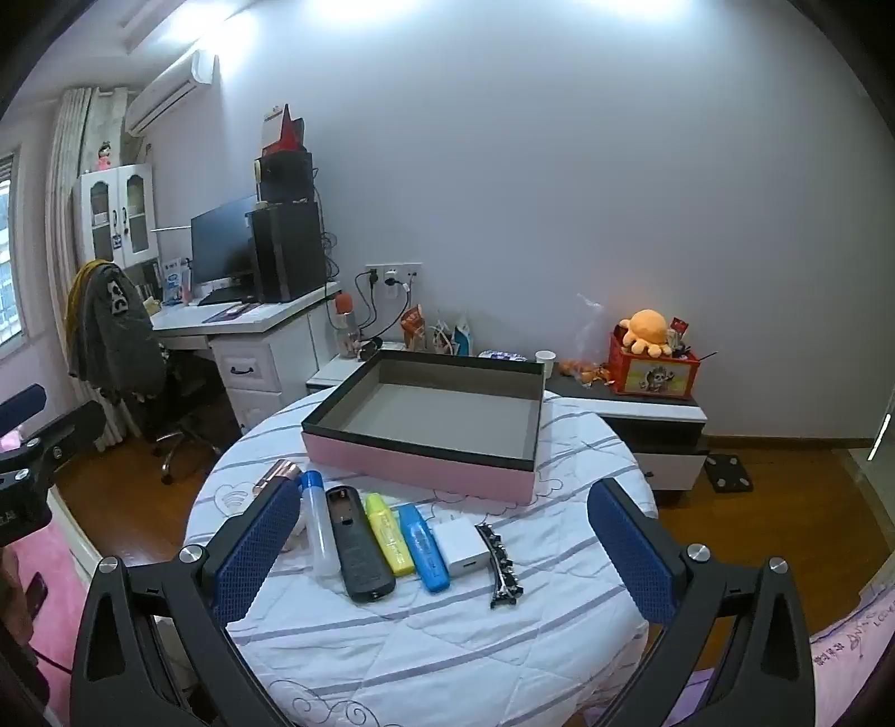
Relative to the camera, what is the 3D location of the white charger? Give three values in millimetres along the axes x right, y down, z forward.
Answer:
(20, 147, 275)
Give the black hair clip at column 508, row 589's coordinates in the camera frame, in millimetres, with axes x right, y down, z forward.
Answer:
(56, 172, 249)
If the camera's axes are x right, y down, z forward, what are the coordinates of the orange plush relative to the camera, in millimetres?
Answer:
(700, -182, 1011)
